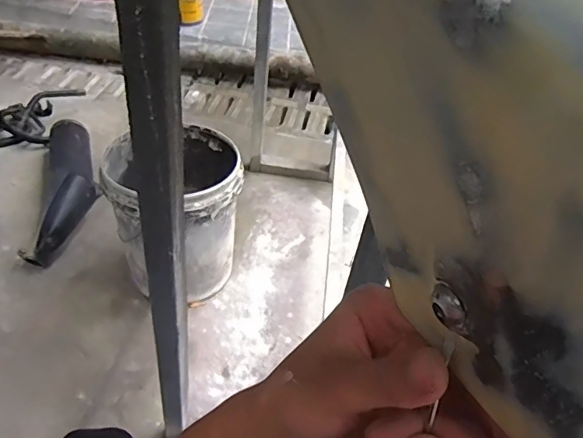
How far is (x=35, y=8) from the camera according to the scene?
2246 millimetres

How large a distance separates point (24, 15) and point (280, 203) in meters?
1.581

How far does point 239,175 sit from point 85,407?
601 millimetres

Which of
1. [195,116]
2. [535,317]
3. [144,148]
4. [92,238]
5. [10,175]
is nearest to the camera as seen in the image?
[535,317]

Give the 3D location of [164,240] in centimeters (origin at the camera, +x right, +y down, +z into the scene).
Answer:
(-15.0, 2.7, 56.9)

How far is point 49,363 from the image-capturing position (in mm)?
1071

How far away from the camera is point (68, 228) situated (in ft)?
4.303

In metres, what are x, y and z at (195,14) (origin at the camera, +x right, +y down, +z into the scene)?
(-0.428, -0.911, 2.254)

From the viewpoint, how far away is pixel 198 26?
7.530 feet

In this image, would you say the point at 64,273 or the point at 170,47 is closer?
the point at 170,47

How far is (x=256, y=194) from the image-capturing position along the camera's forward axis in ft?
5.172

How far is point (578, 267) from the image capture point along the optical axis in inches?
4.07

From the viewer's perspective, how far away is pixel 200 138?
1224 millimetres

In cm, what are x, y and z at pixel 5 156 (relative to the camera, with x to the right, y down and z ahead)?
(-93.5, -19.7, 161.8)

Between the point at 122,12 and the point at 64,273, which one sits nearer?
the point at 122,12

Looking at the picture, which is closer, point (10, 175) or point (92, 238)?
point (92, 238)

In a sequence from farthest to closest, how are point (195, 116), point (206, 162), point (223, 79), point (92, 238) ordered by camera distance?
point (223, 79)
point (195, 116)
point (92, 238)
point (206, 162)

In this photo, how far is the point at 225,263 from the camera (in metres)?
1.214

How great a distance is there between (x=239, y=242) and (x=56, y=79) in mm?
1193

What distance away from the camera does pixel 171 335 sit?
678mm

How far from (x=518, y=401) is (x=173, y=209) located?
45.7 centimetres

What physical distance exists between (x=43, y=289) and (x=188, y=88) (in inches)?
43.91

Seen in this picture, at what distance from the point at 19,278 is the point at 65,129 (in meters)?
0.506
